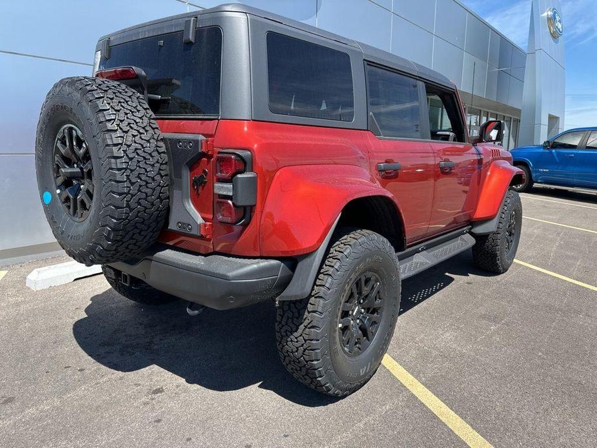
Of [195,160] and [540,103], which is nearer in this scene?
[195,160]

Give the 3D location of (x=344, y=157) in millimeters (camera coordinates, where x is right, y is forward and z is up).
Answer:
(275, 2504, 396)

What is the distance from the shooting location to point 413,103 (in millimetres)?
3398

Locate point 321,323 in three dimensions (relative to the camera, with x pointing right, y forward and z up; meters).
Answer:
(0.12, 2.20, -0.52)

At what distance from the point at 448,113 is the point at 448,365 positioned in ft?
8.06

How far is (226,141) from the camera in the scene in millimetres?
2008

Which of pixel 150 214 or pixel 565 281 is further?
pixel 565 281

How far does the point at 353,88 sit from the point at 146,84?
1277 mm

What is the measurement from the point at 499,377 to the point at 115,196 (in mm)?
2549

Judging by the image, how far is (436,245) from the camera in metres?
3.70

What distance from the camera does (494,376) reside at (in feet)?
8.92

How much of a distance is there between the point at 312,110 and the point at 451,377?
75.1 inches

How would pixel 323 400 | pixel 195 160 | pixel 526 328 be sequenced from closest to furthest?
1. pixel 195 160
2. pixel 323 400
3. pixel 526 328

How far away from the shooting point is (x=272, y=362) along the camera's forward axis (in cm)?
286

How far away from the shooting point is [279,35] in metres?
2.24

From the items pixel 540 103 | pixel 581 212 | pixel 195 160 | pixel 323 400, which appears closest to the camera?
pixel 195 160

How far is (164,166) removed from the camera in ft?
6.91

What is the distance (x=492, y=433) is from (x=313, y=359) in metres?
1.01

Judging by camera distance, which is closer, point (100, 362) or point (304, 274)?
point (304, 274)

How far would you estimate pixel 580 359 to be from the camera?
9.78 ft

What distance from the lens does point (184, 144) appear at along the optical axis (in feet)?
6.87

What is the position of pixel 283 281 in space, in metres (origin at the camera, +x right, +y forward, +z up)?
(-0.08, 2.17, -0.30)

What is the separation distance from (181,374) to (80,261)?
99 centimetres
